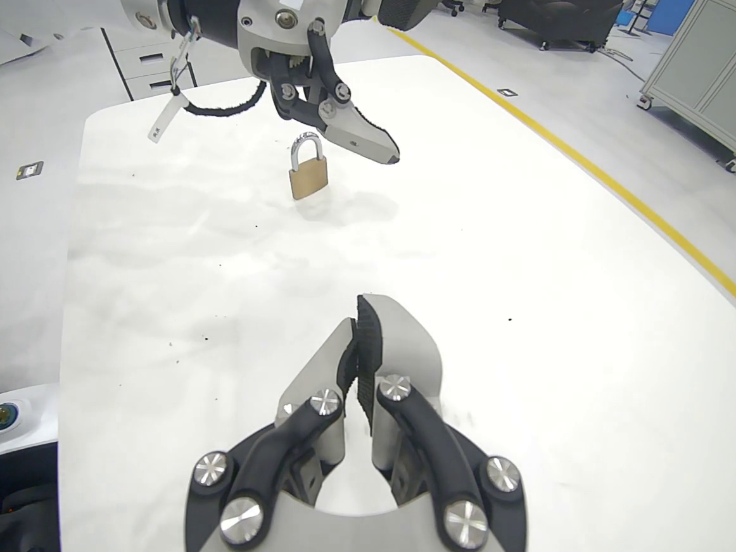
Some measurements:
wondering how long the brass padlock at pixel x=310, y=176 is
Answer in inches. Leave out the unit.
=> 2.5
